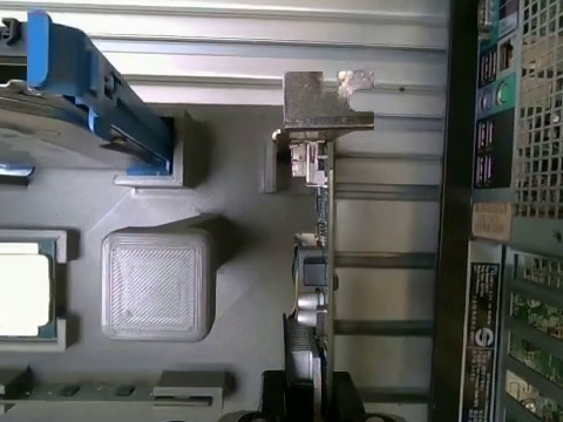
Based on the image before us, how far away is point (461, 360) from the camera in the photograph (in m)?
0.252

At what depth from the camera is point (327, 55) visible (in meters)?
0.265

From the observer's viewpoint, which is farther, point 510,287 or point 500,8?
point 510,287

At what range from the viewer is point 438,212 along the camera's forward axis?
27.0 cm

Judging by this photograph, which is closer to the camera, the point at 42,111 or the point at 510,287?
the point at 42,111

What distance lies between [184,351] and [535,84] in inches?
8.57

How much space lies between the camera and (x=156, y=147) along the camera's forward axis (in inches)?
7.66

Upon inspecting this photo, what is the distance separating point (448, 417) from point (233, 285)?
13.8 centimetres

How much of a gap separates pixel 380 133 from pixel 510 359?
0.141 metres

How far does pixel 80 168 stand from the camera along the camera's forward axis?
0.821ft

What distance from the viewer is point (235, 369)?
259 mm

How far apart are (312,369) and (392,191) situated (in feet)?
0.519

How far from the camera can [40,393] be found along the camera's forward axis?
0.239 meters

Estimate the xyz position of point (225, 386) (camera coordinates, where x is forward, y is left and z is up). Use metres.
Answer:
(0.258, 0.031, -0.098)

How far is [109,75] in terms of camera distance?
5.03 inches

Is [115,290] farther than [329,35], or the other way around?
[329,35]

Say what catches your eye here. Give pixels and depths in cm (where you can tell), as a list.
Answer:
- square silver processor chip (11, 287): 23.8 cm
- tray (236, 310): 25.9 cm
- gpu (317, 226)

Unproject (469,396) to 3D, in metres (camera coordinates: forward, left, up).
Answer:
(0.252, -0.102, -0.101)
